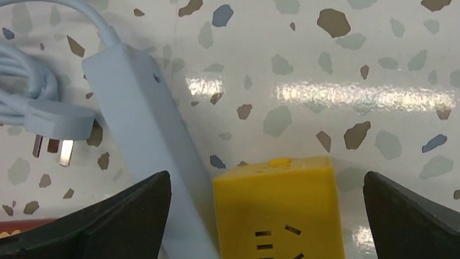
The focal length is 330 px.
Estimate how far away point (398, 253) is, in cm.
10.9
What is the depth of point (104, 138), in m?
0.228
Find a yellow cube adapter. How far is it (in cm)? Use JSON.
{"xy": [276, 206], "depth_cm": 15.4}
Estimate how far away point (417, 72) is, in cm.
19.9
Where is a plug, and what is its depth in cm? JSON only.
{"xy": [65, 122], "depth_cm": 19.2}
